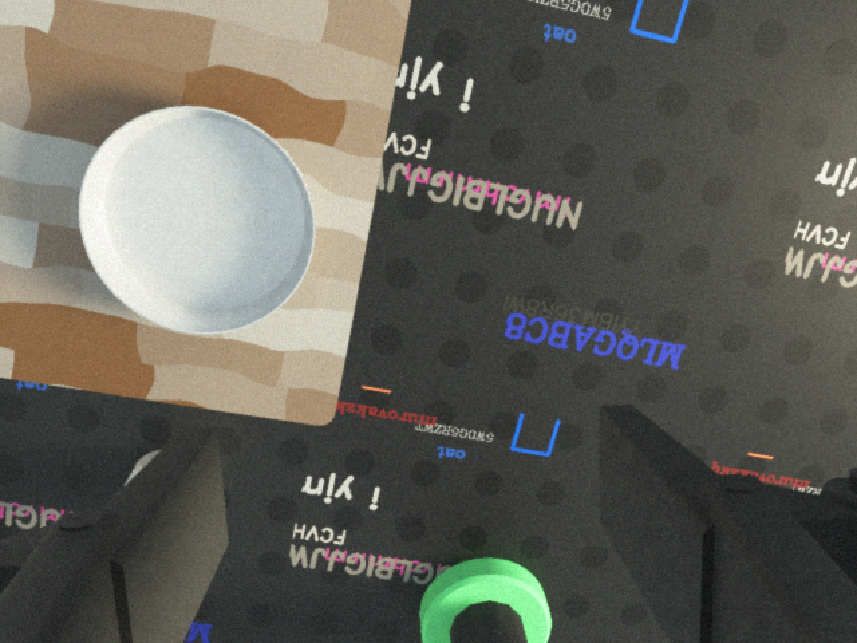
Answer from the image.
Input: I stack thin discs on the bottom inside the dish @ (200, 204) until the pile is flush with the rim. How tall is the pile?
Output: ~20 mm.
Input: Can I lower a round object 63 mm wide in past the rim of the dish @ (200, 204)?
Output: Yes.
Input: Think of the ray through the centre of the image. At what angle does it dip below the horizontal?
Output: ~70 degrees.
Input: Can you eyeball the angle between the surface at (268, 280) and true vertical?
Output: ~89 degrees.
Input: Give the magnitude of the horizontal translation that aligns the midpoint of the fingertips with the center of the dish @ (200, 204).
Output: ~105 mm.
